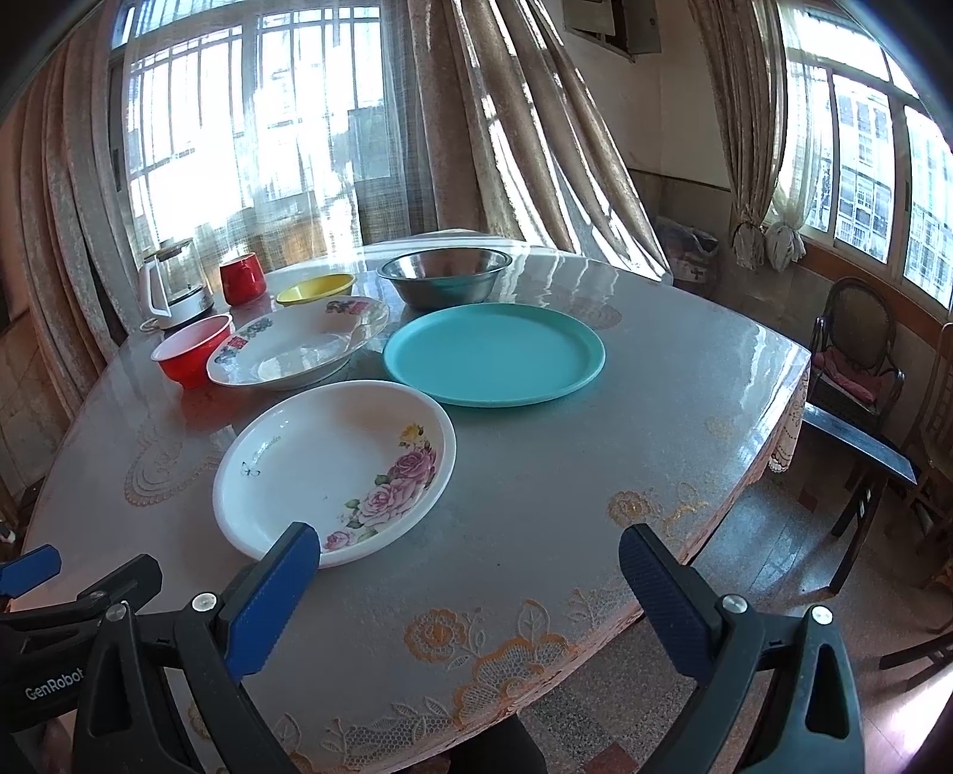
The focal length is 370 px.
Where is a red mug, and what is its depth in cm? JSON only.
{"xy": [243, 277], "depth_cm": 55.2}
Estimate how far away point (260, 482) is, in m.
0.207
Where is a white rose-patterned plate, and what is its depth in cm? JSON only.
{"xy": [322, 459], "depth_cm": 22.6}
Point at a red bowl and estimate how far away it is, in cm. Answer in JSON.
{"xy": [191, 352], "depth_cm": 30.1}
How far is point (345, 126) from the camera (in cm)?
87.2
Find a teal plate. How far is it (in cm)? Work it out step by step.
Location: (495, 352)
Opposite edges: (382, 355), (606, 355)
Span in pixels = 606 − 382 = 224 px
Actual span ≈ 20.2 cm
Depth = focal length × actual span / span in pixels = 370 × 20.2 / 224 = 33.4 cm
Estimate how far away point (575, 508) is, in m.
0.195
